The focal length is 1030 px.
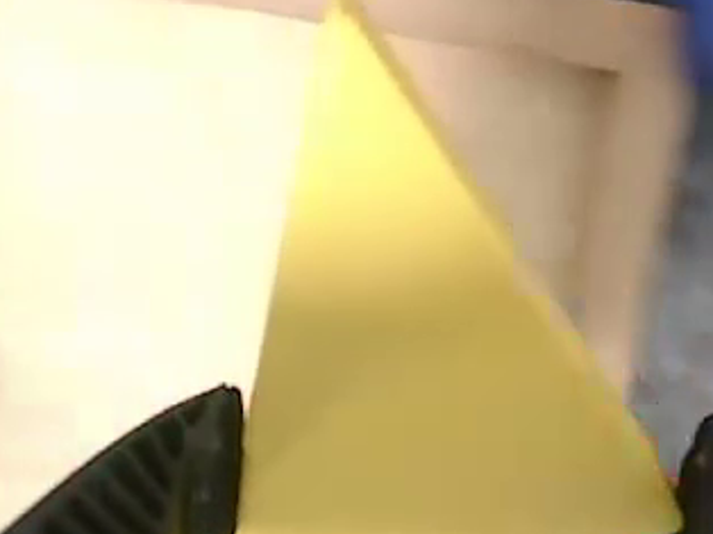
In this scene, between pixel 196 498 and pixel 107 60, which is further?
pixel 107 60

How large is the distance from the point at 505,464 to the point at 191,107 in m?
0.08

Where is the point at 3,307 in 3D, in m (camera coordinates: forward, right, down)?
(0.174, -0.060, 0.007)

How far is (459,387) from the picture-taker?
0.11 m

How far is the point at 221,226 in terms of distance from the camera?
168mm

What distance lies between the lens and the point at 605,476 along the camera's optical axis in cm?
11.0

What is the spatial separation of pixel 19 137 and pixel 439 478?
9.6 cm

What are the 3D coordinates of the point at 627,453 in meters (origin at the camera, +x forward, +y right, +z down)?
(0.108, 0.028, 0.019)

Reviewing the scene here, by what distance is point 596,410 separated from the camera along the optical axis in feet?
0.35

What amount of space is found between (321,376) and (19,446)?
9.7cm

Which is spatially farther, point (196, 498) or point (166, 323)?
point (166, 323)

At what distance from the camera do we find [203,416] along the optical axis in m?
0.11

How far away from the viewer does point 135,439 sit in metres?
0.11

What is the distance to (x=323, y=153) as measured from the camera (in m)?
0.09

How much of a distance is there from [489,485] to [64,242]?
0.298 ft

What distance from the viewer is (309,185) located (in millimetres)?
95

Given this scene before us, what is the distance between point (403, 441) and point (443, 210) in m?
0.03

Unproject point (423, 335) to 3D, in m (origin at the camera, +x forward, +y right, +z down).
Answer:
(0.103, 0.007, 0.007)

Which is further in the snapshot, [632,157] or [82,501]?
[632,157]

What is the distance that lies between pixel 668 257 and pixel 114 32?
9.6 cm

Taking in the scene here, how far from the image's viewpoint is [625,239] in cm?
16.0
